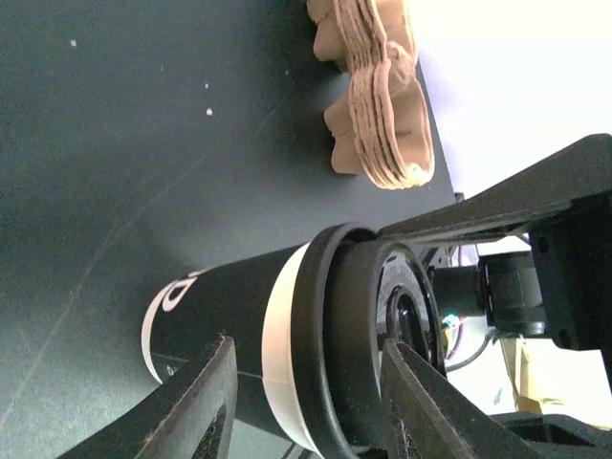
Let me know the depth of pixel [98, 139]. Measure in cm.
=> 17.9cm.
How far away from the viewer does pixel [179, 113] sit, in cm?
=> 21.9cm.
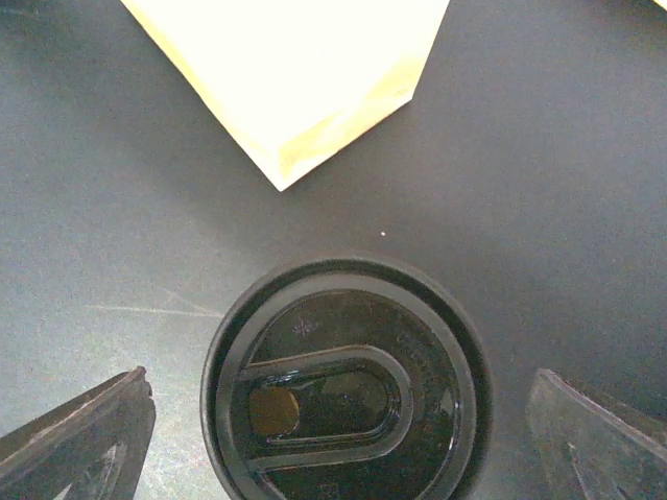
Let me know the depth of pixel [496, 204]. Measure in cm.
=> 25.7cm.
How far away from the viewer does pixel [647, 27] sit, in cm?
=> 28.9cm.
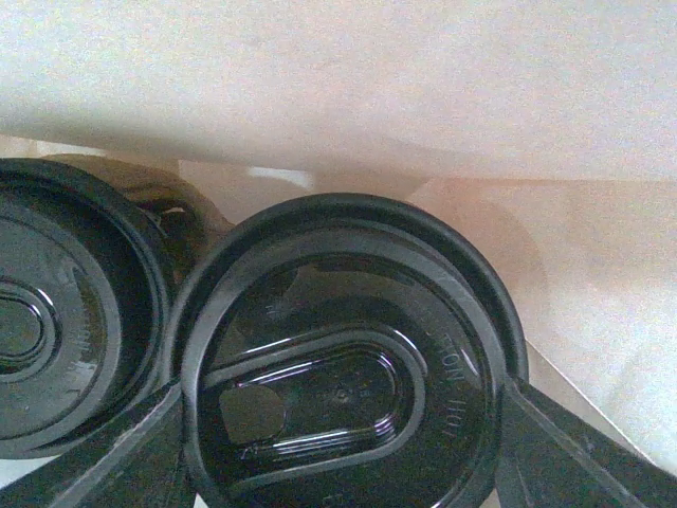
Let me know the depth of pixel [171, 366]. Measure in cm.
=> 10.2cm.
How far away from the viewer does pixel [213, 443] sit, in cm?
=> 9.8cm.
